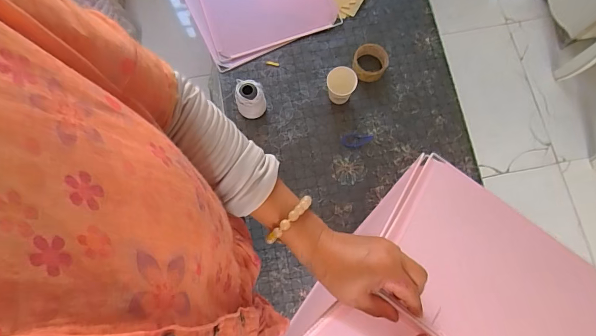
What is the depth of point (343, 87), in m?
0.852
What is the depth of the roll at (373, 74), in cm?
92.6
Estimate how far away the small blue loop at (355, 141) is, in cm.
90.8
